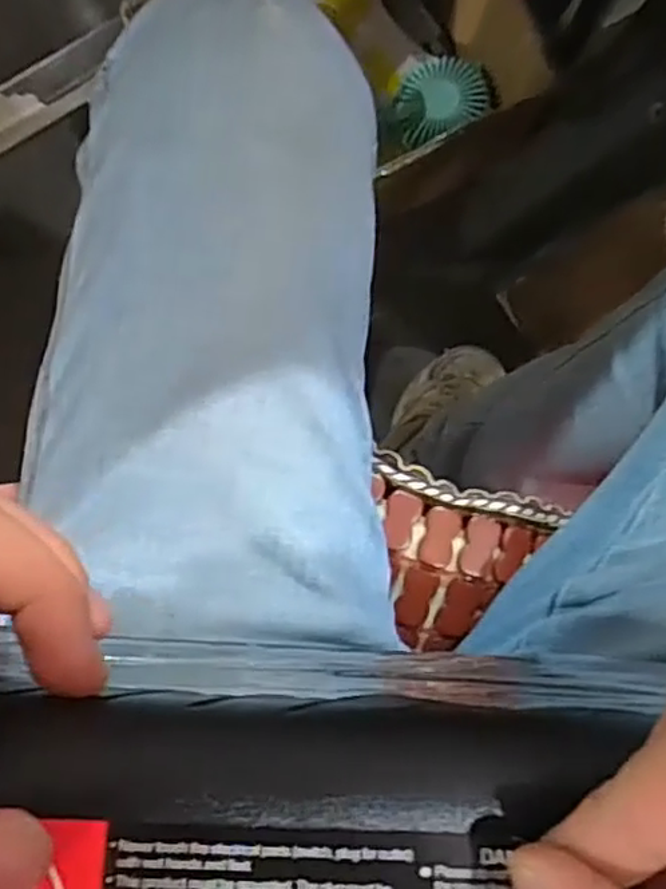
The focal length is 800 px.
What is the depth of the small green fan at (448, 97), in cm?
83.1
